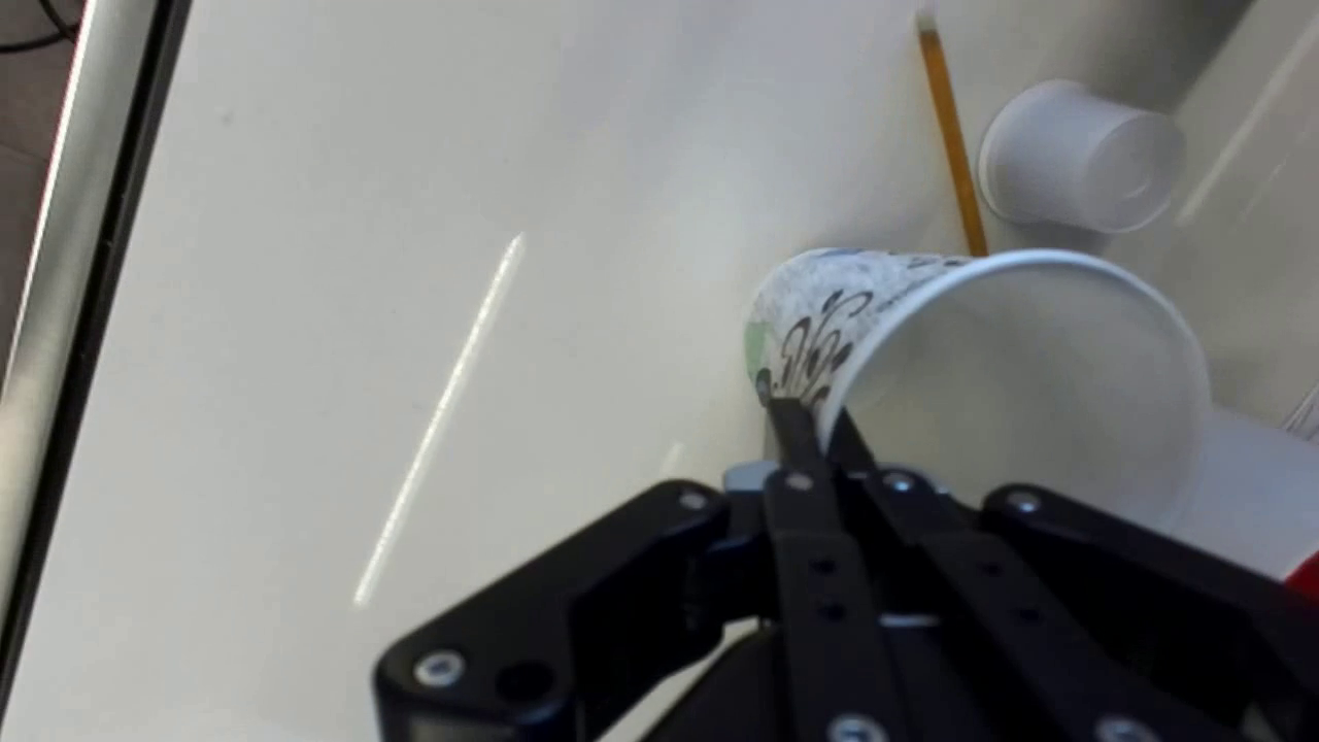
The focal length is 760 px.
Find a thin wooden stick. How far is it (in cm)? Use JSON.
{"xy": [954, 144], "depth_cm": 26.2}
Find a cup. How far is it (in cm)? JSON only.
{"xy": [839, 329], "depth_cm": 17.3}
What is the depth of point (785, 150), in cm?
25.5
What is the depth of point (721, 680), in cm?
8.7
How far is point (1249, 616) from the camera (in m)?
0.094
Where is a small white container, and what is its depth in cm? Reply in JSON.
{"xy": [1081, 154], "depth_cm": 22.3}
